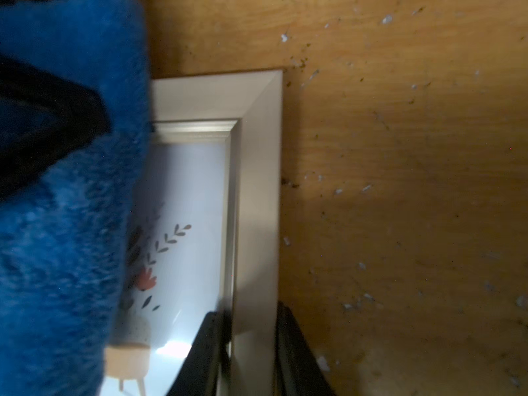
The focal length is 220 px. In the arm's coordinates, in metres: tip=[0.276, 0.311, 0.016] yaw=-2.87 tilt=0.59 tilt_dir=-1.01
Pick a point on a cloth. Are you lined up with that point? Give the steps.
Cloth: at (38, 256)
Going straight down, the gripper lands at: (248, 320)
Error right in the picture ≈ -0.062 m
Error up in the picture ≈ 0.031 m
Picture right, in the arm's axes = (cos(yaw), sin(yaw)) = (cos(-2.87), sin(-2.87)) = (-0.963, -0.268)
Picture up, in the arm's axes = (-sin(yaw), cos(yaw)) = (0.268, -0.963)
Move = error right × picture right + error up × picture up = -0.062 × (-0.963, -0.268) + 0.031 × (0.268, -0.963) = (0.068, -0.013) m
New position = tip + move = (0.276, 0.311) + (0.068, -0.013) = (0.344, 0.298) m
Distance to move = √(0.068² + (-0.013)²) = 0.069 m
Lined up (within 0.02 m)? 0.069 ≥ 0.02, so no
